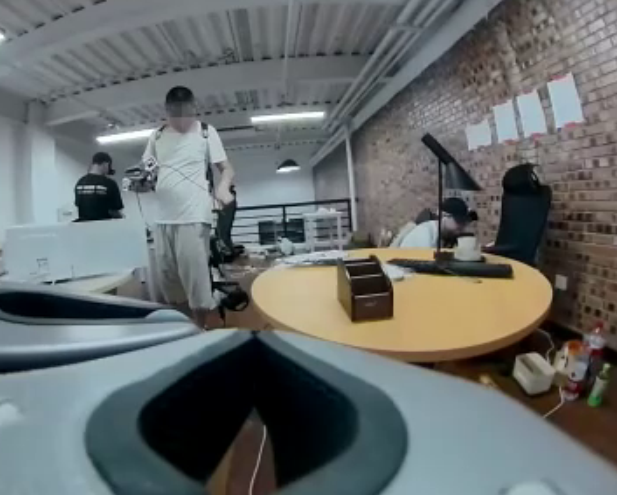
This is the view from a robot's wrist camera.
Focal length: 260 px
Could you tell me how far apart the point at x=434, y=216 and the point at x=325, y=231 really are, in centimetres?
roughly 269.2 centimetres
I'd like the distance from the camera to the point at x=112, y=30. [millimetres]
roughly 1440 millimetres
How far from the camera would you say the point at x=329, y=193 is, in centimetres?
roughly 557.8 centimetres
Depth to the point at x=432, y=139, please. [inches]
roughly 41.3 inches
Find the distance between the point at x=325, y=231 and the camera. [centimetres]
roughly 546.2 centimetres
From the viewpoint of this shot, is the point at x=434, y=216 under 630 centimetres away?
yes
